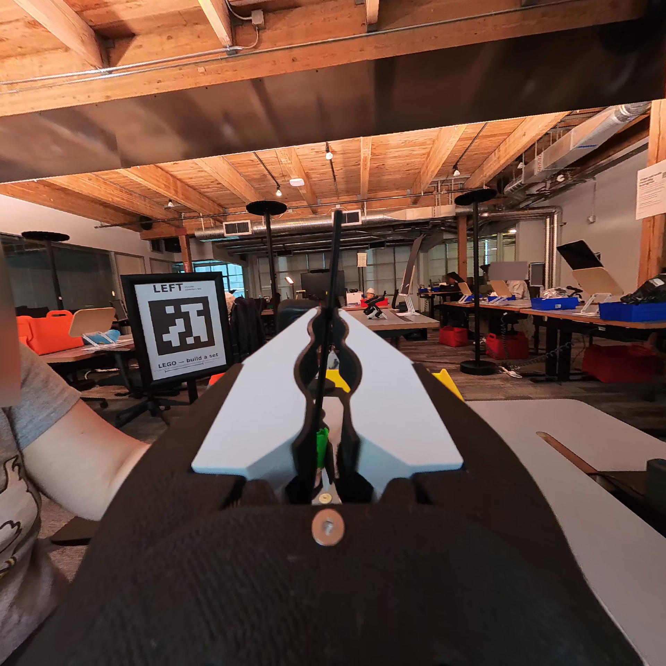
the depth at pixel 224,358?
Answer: roughly 0.9 metres
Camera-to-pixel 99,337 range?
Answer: roughly 2.3 metres
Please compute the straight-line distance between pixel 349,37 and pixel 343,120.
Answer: roughly 0.6 metres
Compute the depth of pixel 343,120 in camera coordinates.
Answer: roughly 2.9 metres
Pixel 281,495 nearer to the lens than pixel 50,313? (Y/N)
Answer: Y
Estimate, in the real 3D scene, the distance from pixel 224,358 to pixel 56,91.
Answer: roughly 3.8 metres
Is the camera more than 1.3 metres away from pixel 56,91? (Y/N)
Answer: Y
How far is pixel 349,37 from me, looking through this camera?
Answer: roughly 2.4 metres
